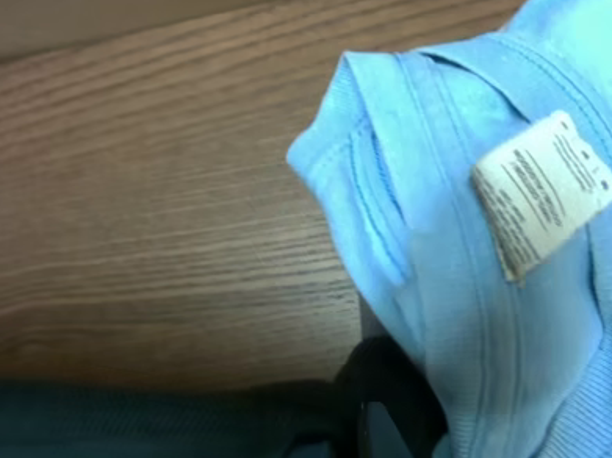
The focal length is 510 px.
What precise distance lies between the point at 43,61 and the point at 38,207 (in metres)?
0.091

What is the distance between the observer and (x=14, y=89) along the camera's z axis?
12.78 inches

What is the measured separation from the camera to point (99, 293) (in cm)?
29.0

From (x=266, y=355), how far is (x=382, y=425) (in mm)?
193

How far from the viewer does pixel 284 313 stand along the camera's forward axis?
26.7cm

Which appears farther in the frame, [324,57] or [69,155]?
[69,155]

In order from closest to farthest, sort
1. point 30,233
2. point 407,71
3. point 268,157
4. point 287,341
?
point 407,71 < point 287,341 < point 268,157 < point 30,233

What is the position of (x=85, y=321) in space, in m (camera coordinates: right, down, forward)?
(-0.121, 0.051, 0.288)

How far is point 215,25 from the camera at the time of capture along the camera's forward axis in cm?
30.6

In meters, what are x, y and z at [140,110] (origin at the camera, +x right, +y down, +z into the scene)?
(-0.096, -0.069, 0.305)

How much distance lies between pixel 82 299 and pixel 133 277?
3.2 centimetres

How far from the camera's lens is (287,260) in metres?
0.272

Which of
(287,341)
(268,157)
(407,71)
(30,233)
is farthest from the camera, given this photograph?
(30,233)

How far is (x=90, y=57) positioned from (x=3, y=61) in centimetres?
5.5

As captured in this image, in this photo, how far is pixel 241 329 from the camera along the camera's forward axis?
27.0 centimetres

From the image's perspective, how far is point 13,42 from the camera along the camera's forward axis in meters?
0.309

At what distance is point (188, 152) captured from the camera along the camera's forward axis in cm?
29.5

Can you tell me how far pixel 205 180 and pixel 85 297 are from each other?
0.094 m

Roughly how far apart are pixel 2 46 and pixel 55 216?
10.5 centimetres

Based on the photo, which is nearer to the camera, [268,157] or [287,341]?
[287,341]

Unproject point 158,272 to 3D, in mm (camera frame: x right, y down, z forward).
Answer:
(-80, 24, 285)

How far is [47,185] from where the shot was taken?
30.8 cm
